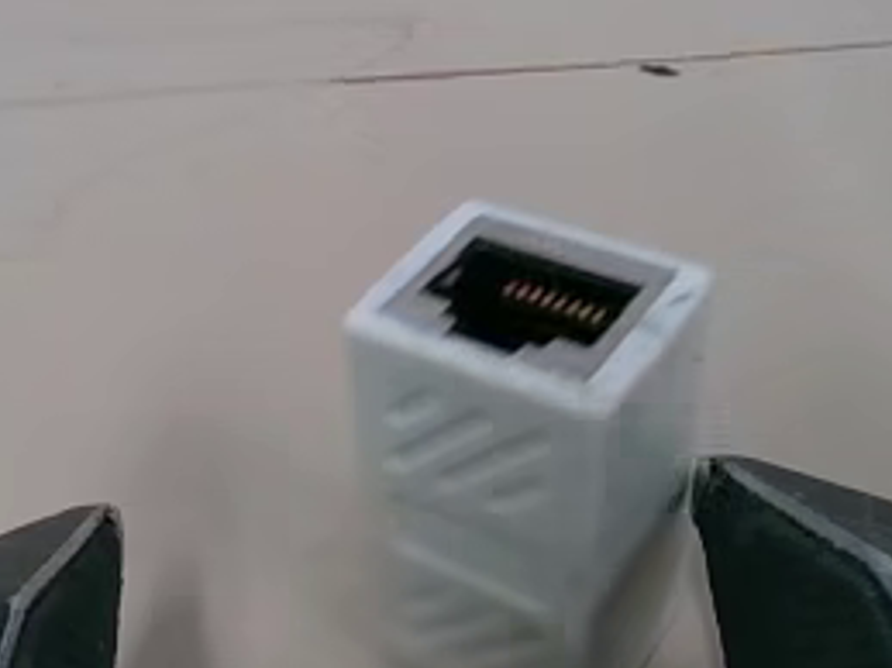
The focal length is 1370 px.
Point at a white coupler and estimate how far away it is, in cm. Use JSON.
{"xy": [521, 459], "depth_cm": 9.0}
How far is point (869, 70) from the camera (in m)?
0.17
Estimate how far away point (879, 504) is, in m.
0.09
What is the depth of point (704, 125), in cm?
16.4
